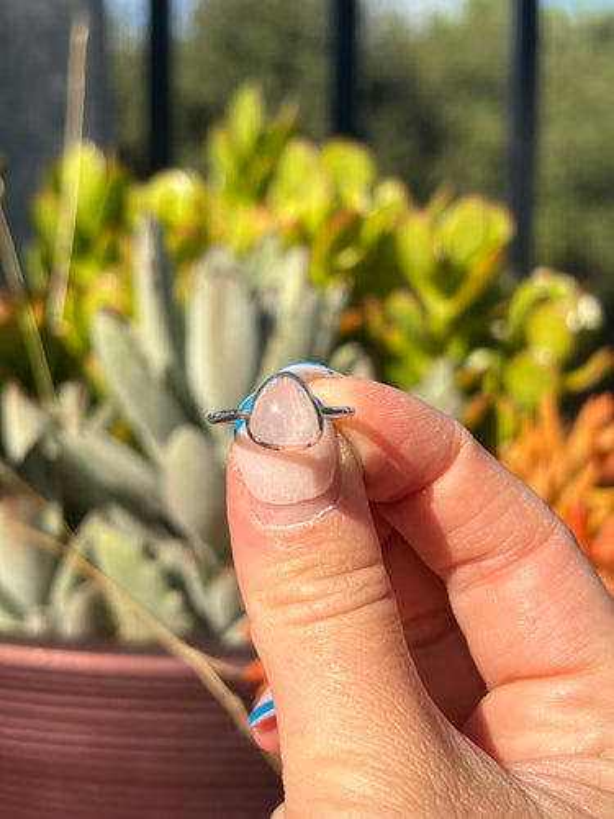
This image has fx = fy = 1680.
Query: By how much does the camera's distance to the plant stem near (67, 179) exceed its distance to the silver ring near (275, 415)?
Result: 44.9 cm
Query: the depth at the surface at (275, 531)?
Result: 26.9 cm
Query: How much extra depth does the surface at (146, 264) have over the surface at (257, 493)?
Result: 26.2 cm
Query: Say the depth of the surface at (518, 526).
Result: 30.3 cm
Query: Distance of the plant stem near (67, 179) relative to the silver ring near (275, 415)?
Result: 47.0 cm
